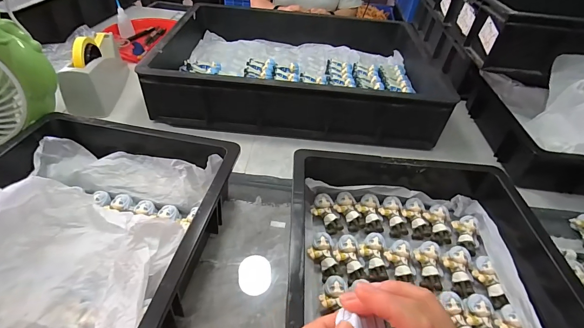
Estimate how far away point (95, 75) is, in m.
0.628
